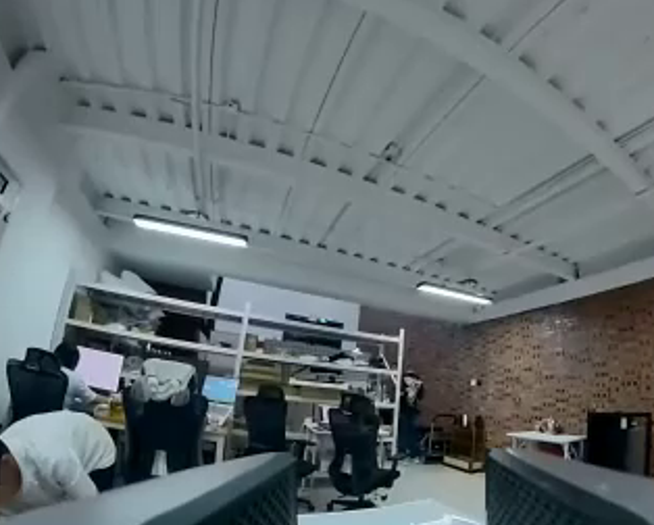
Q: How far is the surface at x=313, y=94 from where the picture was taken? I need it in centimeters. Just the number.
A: 232.7
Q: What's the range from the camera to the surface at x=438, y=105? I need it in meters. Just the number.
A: 2.153
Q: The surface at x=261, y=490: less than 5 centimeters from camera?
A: No
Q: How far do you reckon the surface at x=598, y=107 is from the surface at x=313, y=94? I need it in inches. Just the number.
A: 82.0
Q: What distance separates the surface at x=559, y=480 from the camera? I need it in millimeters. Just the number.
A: 47
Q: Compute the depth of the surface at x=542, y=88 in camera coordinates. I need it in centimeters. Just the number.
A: 157.4
